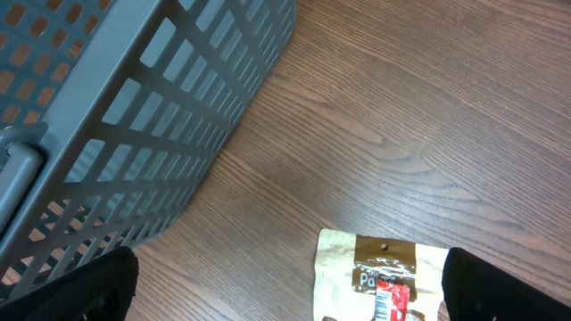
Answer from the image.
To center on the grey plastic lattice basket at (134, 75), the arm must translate left.
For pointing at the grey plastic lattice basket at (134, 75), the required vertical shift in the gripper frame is up.
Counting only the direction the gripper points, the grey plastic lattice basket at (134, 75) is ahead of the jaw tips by 76 mm.
